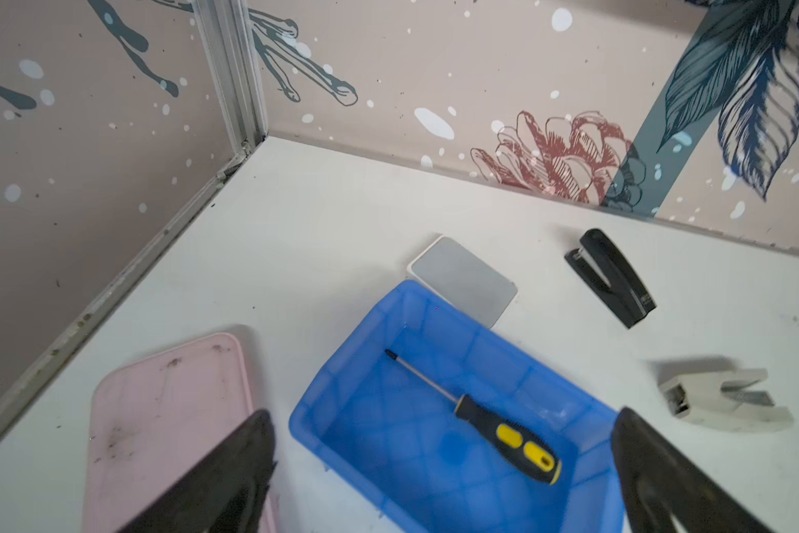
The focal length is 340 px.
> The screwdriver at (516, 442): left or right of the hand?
Right
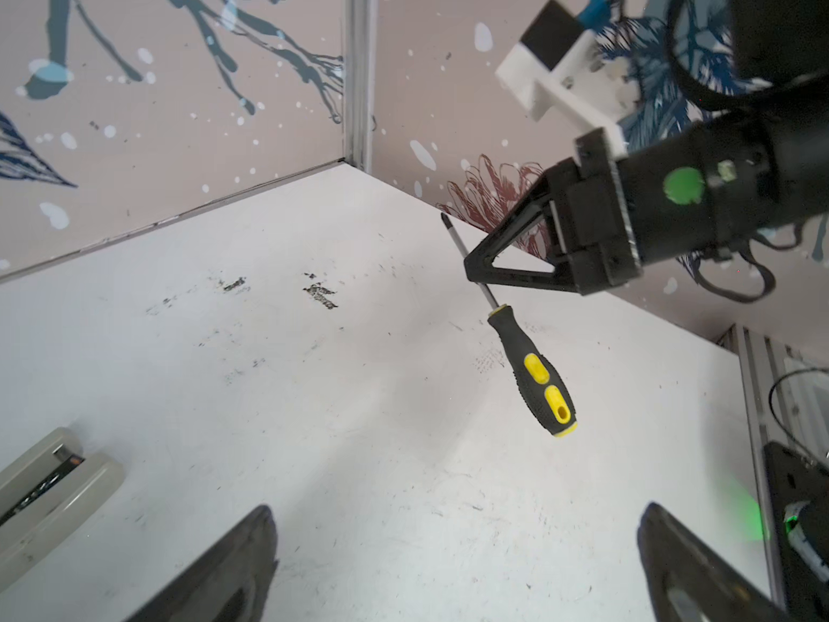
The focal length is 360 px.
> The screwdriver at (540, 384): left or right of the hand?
Right
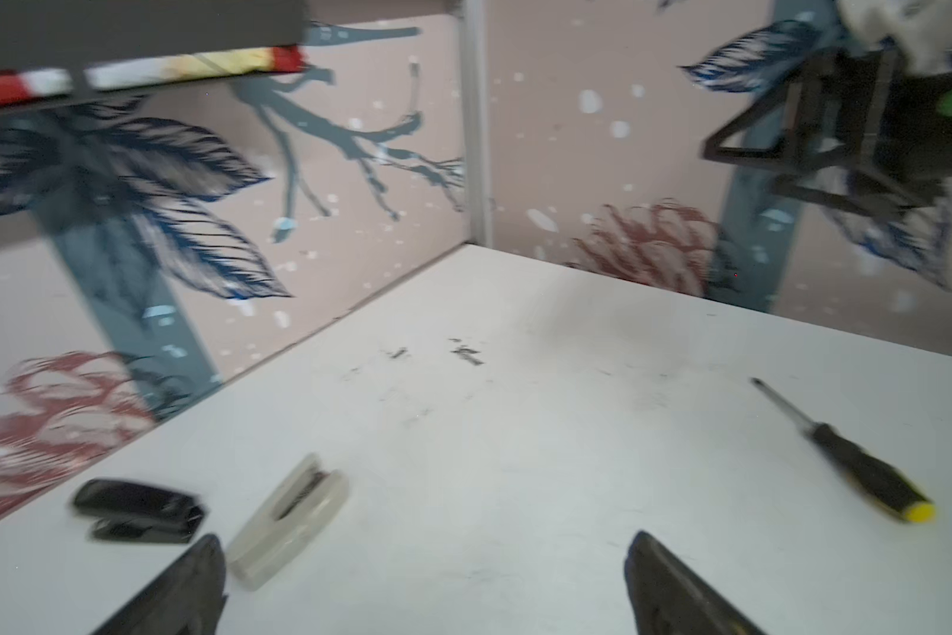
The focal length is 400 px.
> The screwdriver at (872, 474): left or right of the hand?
Right
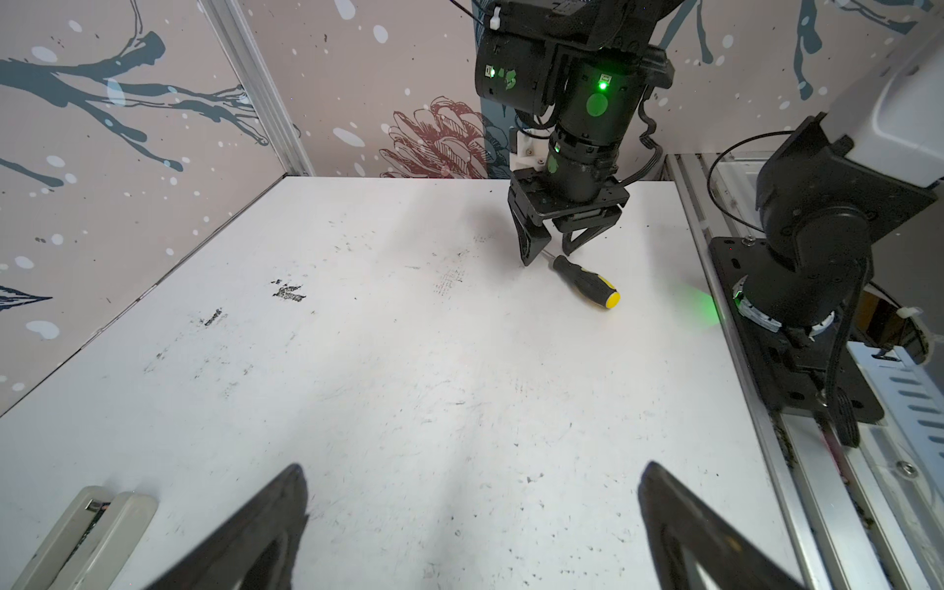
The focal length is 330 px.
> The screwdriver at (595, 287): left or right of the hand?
Right
